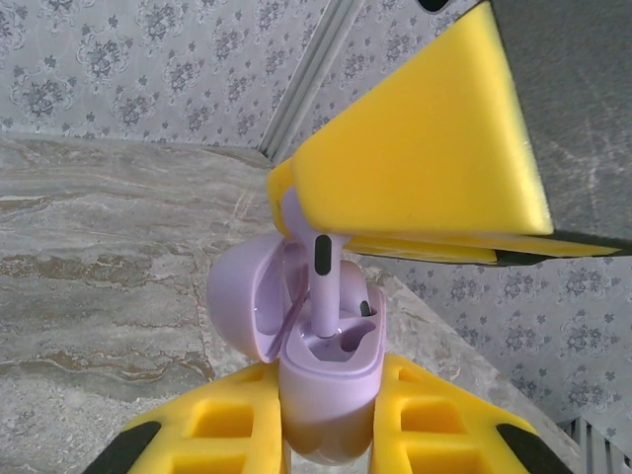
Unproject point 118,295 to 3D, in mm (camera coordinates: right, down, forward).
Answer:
(-180, 52, 342)

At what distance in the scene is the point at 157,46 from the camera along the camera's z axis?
52.6 centimetres

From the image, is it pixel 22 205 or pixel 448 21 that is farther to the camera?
pixel 448 21

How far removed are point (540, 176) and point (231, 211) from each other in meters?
0.516

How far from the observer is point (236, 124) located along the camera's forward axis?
0.737m

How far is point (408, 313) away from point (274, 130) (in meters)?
0.471

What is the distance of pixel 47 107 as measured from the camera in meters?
0.477

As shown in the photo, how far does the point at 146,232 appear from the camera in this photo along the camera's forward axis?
1.393ft

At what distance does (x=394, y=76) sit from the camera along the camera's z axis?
60mm

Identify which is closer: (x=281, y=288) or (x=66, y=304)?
(x=281, y=288)

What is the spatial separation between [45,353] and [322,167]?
302mm

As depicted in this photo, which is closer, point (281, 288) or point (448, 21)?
point (281, 288)

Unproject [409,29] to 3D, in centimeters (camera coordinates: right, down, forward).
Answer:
(15.1, -35.6, 65.7)

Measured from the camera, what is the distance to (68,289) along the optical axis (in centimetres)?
32.2

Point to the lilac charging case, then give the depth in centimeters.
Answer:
(341, 373), 6.8 centimeters

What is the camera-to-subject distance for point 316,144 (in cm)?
6.6

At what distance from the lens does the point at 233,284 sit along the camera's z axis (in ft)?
0.237

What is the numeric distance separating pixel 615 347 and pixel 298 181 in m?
0.670
